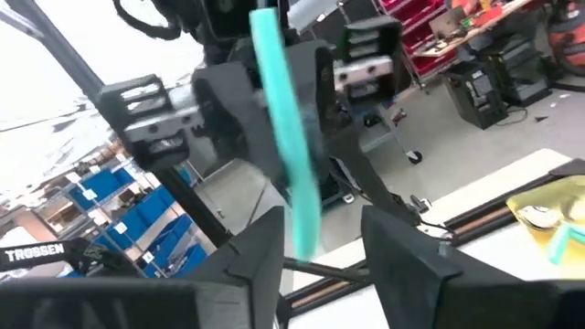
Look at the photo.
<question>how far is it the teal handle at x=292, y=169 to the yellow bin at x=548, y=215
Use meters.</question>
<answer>approx. 0.619 meters</answer>
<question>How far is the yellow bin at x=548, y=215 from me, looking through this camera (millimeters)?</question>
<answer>approx. 526 millimeters</answer>
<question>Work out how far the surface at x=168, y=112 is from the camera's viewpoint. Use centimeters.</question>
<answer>approx. 18.1 centimeters</answer>
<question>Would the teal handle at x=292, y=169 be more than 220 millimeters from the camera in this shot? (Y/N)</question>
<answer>N</answer>
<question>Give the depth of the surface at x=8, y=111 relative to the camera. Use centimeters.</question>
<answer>approx. 292.1 centimeters</answer>
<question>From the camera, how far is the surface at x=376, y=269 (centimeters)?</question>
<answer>approx. 9.2 centimeters</answer>
